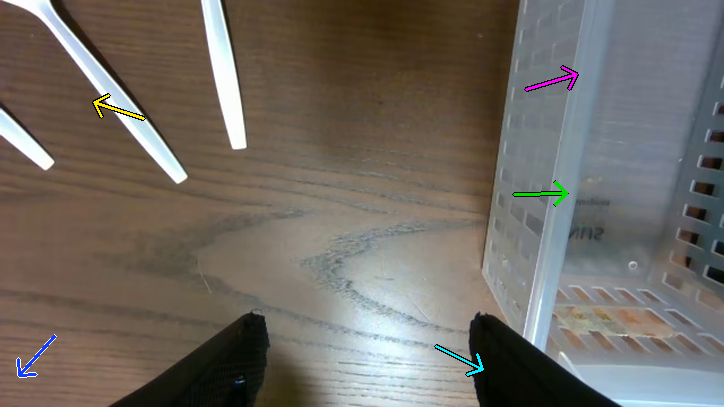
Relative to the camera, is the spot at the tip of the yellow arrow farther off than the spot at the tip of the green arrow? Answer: Yes.
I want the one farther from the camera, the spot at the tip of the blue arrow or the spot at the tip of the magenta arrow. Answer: The spot at the tip of the blue arrow is deeper.
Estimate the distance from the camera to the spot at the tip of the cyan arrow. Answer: Approximately 8.5 centimetres.
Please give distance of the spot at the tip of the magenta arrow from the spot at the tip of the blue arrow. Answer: The distance is about 34.4 centimetres.
